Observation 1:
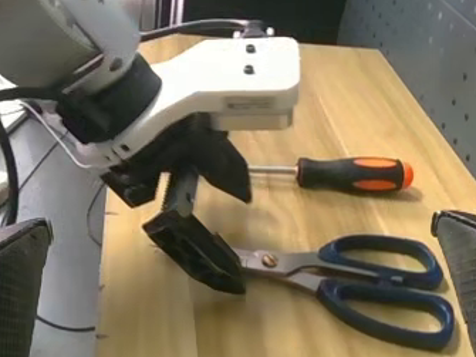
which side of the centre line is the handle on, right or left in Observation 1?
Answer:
right
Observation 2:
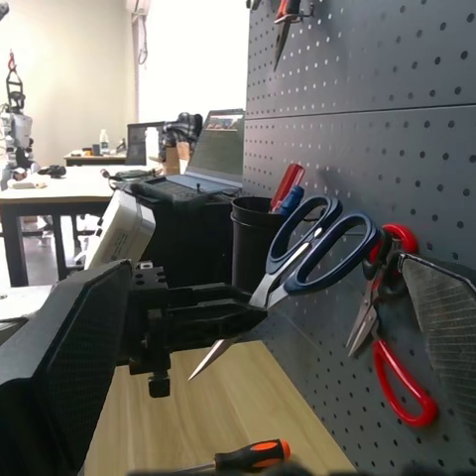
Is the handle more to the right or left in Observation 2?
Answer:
right
